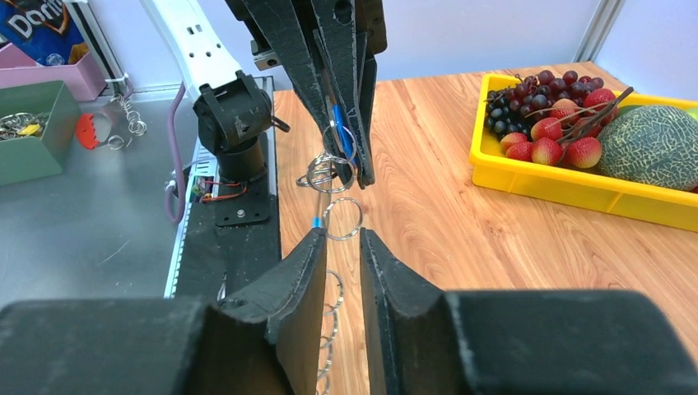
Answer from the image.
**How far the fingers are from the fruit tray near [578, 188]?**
16.9 in, roughly.

